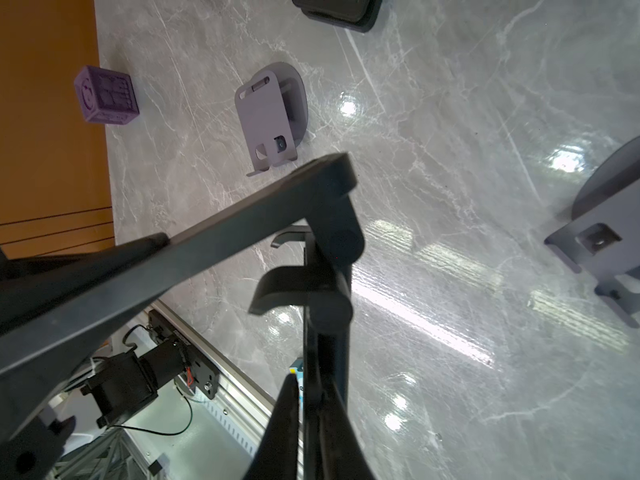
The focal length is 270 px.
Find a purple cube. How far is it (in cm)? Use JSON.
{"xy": [105, 87], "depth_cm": 38.2}
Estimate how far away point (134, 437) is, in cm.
78.3
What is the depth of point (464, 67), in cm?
19.2
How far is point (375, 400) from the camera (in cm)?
29.8
